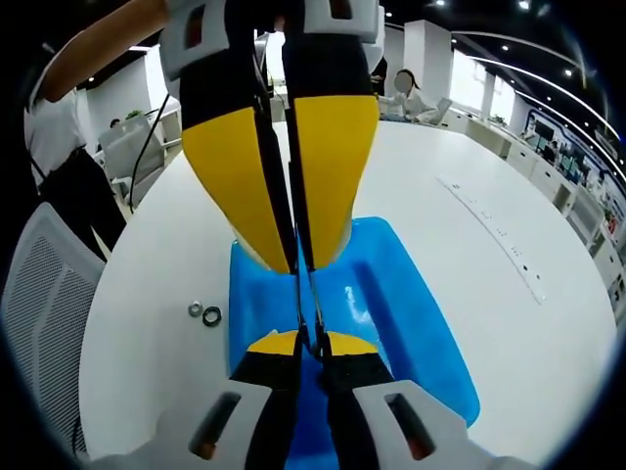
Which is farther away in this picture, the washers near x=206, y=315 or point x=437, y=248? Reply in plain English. That would be point x=437, y=248.
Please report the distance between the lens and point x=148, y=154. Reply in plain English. It's about 106.0 centimetres away.
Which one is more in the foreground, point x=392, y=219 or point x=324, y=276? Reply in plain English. Point x=324, y=276 is closer.
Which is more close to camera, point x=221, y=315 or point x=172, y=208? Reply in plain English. Point x=221, y=315 sits closer.
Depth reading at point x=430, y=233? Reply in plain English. That's 22.6 centimetres.
